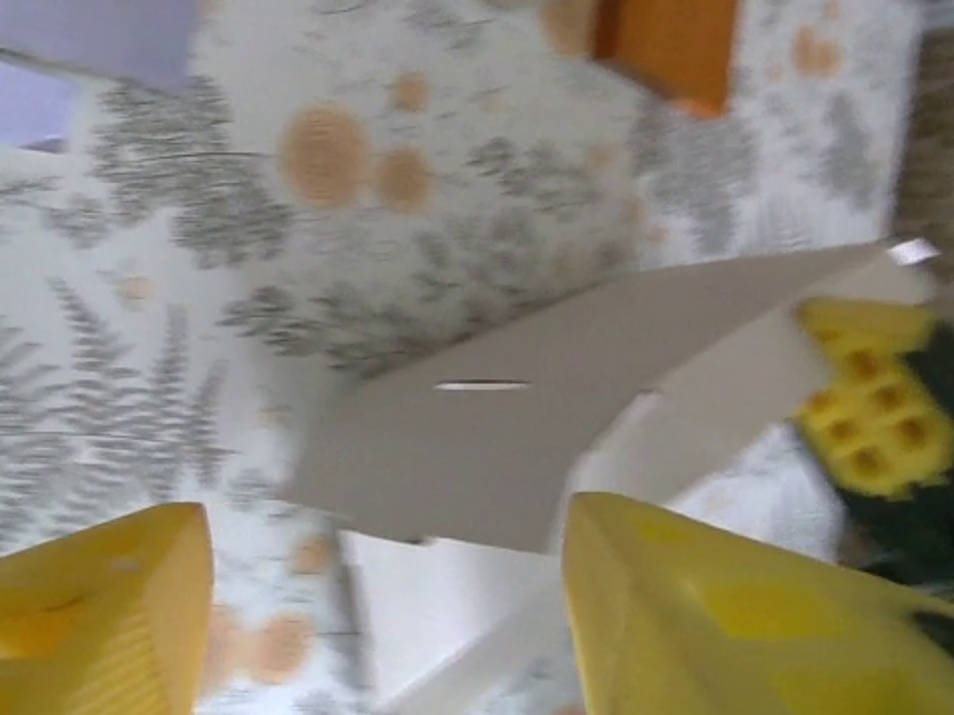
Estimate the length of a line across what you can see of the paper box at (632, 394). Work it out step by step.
Actual span: about 25.6 cm
Opposite edges: (355, 586), (846, 247)
Apparent span = sqrt((846 - 355)^2 + (586 - 247)^2) = 597 px
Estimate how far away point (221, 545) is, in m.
0.296
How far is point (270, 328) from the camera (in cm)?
30.3
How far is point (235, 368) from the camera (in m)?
0.295
